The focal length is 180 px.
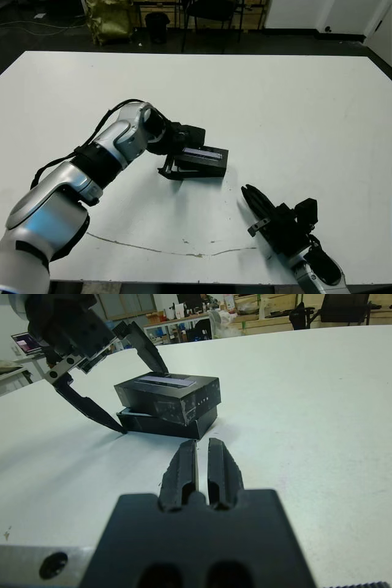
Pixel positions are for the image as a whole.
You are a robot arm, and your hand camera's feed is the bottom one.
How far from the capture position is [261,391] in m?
0.25

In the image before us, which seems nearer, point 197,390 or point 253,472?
point 253,472

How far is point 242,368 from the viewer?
0.34m

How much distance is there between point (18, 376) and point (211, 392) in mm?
1651

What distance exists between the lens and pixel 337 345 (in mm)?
360

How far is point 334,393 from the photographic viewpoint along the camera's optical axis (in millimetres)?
210

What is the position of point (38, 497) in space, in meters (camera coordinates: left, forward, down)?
(0.141, 0.154, 0.040)

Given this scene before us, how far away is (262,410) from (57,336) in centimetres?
22.3

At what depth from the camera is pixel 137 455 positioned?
0.18m

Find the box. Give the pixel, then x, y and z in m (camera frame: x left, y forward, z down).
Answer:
[160,420], at (0.043, 0.188, -0.031)

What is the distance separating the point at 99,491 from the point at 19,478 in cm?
10.9

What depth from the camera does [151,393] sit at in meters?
0.17

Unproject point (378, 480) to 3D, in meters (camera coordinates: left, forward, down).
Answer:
(-0.112, 0.113, 0.018)

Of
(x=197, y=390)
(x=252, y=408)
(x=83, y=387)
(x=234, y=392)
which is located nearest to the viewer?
(x=197, y=390)

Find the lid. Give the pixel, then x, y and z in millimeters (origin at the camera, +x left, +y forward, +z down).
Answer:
(166, 392), at (33, 169, -55)

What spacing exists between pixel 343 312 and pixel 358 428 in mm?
2575

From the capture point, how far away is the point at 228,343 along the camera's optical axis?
56.9cm

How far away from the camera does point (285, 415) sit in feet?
0.62

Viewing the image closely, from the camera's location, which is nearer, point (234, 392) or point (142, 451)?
point (142, 451)
